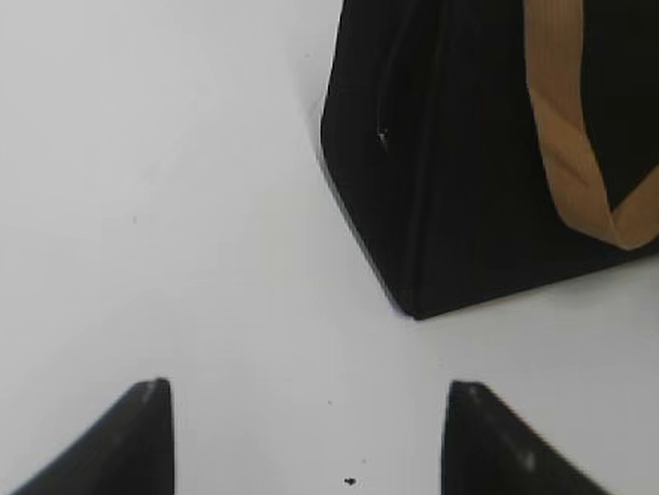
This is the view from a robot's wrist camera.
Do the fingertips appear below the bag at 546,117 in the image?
Yes.
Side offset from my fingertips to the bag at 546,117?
Right by 10.5 centimetres.
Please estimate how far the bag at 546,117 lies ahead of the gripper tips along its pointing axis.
Around 21.9 centimetres.
